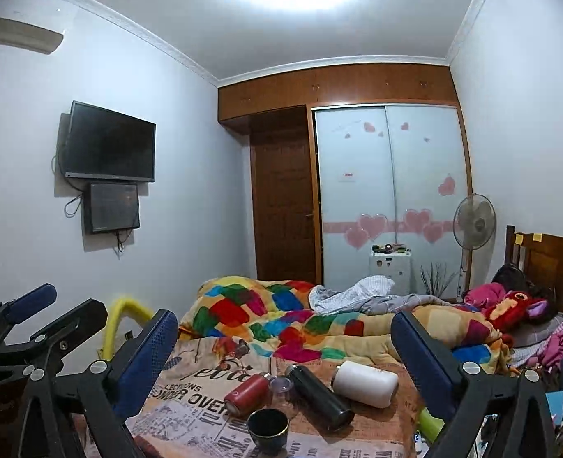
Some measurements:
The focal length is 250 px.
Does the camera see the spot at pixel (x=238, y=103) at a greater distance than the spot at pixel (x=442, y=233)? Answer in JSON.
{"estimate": true}

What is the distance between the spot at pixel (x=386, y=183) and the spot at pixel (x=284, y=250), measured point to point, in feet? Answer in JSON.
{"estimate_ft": 4.9}

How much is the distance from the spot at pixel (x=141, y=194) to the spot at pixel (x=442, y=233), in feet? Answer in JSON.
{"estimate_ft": 8.2}

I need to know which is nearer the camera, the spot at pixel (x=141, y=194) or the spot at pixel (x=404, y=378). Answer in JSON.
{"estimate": "spot at pixel (x=404, y=378)"}

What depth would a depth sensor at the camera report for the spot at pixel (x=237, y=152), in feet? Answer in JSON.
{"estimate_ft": 10.0}

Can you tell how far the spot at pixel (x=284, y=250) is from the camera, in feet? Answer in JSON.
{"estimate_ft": 10.3}

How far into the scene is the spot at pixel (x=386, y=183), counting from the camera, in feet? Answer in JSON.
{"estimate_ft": 7.1}

